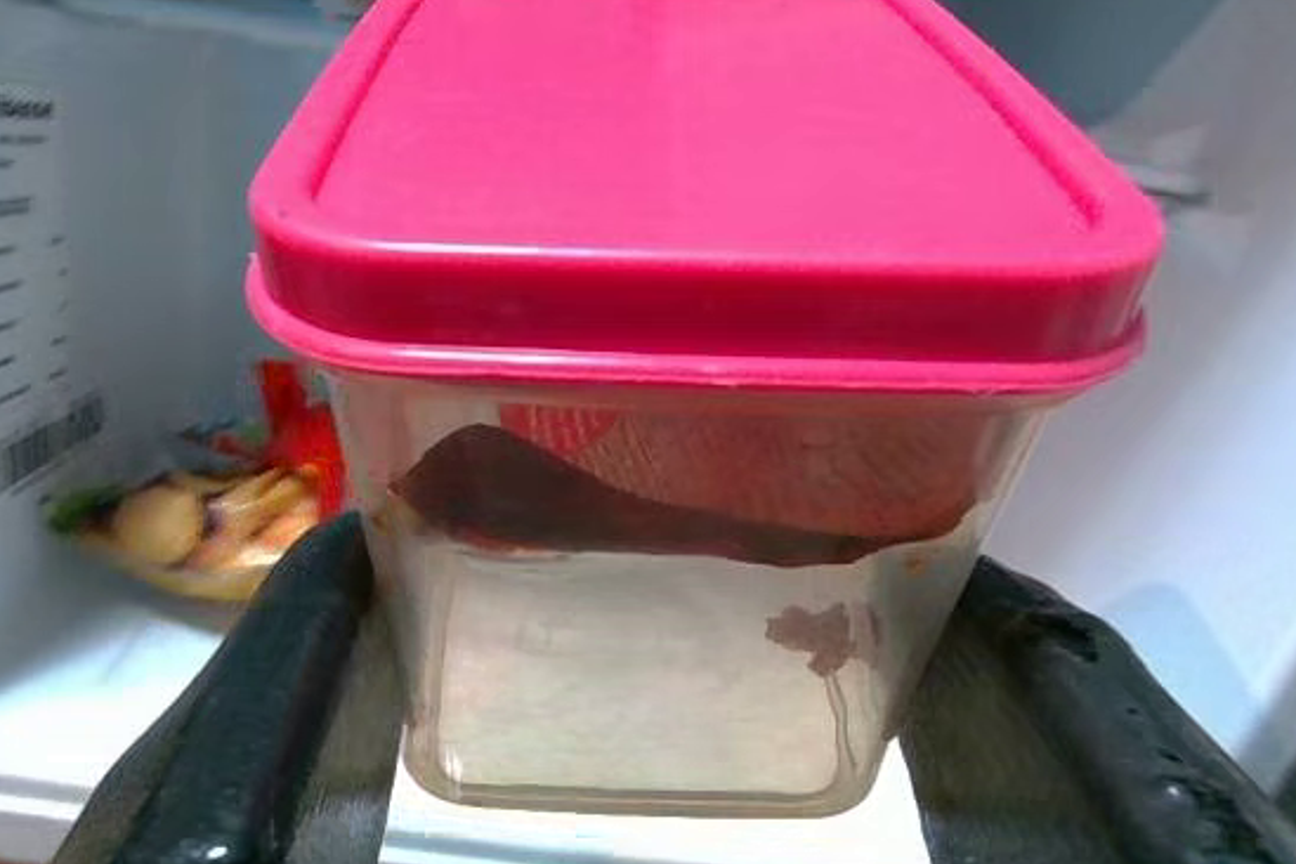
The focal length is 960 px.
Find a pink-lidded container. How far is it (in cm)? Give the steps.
Position in the image: (699, 275)
Edges: (328, 372), (1074, 393)
Size in the image = √((1074 - 328)² + (393 - 372)²) = 746 px
Real size ≈ 5.0 cm
Distance from the camera = focal length · real size / size in the image = 960 · 5.0 / 746 = 6.4 cm
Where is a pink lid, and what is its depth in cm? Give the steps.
Position in the image: (610, 166)
Edges: (271, 156), (1127, 180)
Size in the image = √((1127 - 271)² + (180 - 156)²) = 856 px
Real size ≈ 6.1 cm
Distance from the camera = focal length · real size / size in the image = 960 · 6.1 / 856 = 6.8 cm
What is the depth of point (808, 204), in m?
0.065
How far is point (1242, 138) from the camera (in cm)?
22.4
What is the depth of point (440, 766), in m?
0.103
